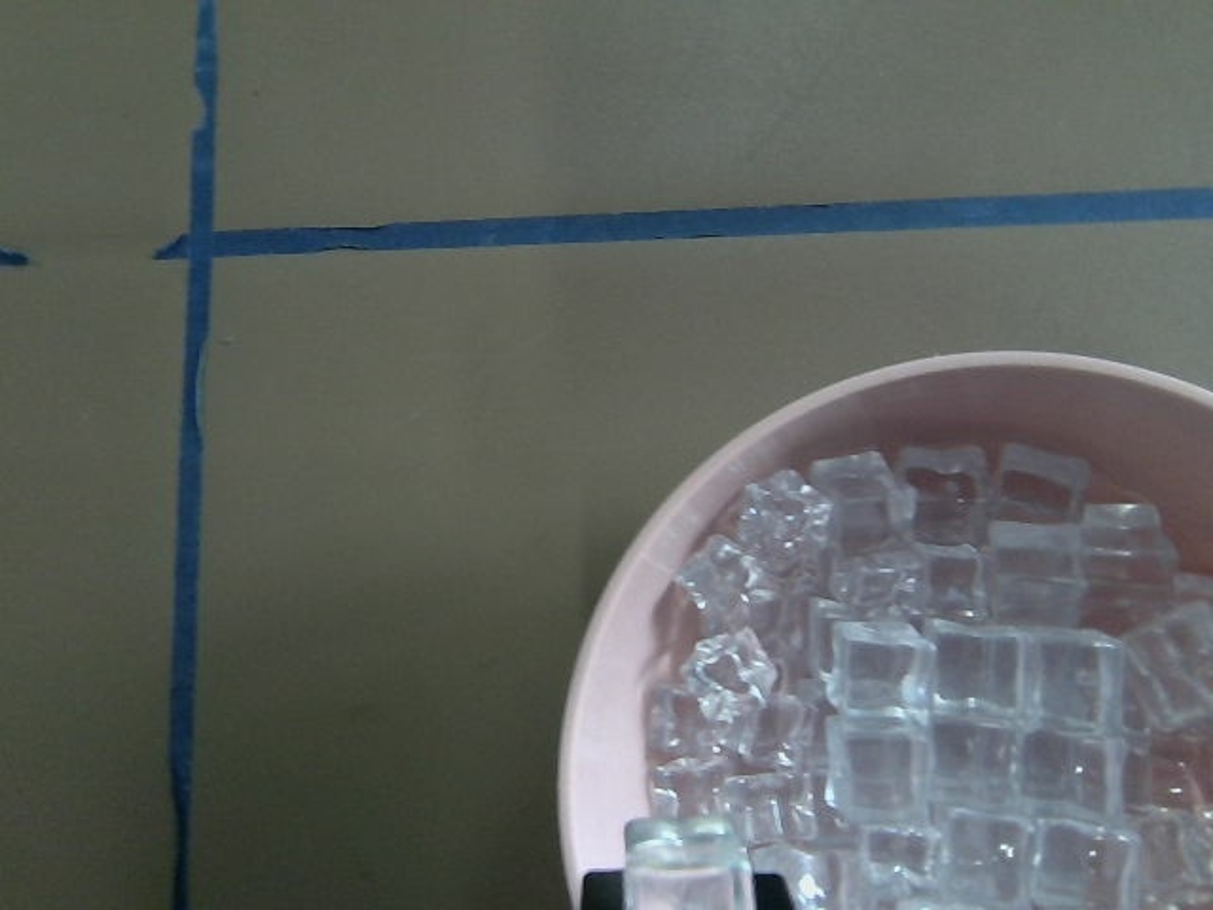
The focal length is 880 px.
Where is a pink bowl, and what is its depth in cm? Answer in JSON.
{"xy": [1064, 408], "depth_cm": 23.3}
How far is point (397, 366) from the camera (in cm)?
34.2
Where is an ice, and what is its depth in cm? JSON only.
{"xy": [679, 863], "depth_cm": 14.3}
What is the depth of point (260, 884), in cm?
33.7
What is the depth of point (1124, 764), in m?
0.234
